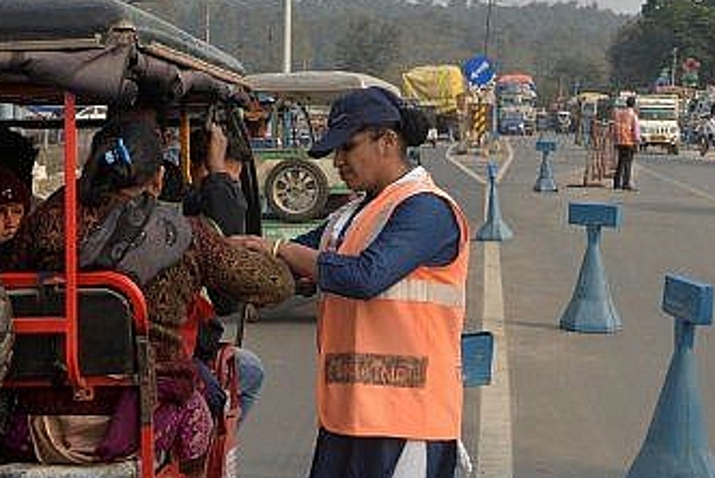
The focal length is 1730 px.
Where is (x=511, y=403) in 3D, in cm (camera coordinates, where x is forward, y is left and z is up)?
(1056, -94, -100)

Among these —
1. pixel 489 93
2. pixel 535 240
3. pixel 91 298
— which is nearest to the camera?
pixel 91 298

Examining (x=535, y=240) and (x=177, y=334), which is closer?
(x=177, y=334)

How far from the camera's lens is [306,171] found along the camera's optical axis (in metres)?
15.5

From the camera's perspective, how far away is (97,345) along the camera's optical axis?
4.65 metres

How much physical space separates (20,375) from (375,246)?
3.32 feet

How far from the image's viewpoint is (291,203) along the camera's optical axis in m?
15.5

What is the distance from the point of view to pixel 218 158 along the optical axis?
6466mm

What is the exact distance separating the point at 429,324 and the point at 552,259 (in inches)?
602

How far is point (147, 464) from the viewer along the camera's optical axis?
4663 millimetres

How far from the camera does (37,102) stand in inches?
246

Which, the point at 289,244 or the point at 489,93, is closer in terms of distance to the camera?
the point at 289,244

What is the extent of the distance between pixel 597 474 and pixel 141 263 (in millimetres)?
4319

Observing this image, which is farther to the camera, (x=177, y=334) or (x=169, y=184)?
(x=169, y=184)

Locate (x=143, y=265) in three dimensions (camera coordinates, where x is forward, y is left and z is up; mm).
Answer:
(4869, 599, -75)

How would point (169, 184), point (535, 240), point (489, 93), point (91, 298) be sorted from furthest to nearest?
point (489, 93)
point (535, 240)
point (169, 184)
point (91, 298)

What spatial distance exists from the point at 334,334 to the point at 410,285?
26 cm

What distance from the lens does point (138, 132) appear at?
5.06m

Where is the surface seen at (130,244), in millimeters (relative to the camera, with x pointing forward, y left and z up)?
(4871, 636, -15)

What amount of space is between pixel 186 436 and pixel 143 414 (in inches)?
20.5

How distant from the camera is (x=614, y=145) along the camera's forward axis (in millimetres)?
35565

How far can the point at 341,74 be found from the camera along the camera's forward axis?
16674 millimetres

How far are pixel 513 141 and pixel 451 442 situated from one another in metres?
75.1
